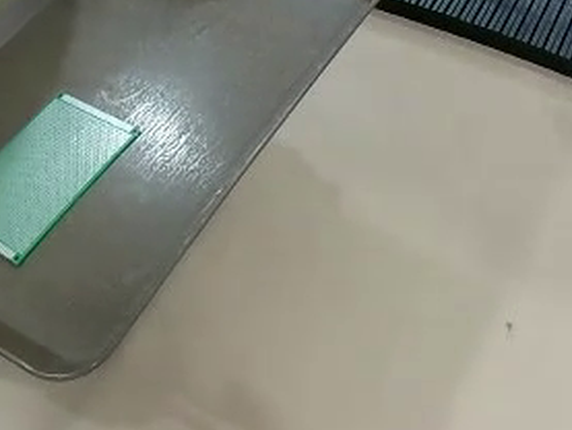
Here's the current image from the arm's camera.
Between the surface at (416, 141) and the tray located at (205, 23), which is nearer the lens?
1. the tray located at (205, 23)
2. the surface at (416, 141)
1.
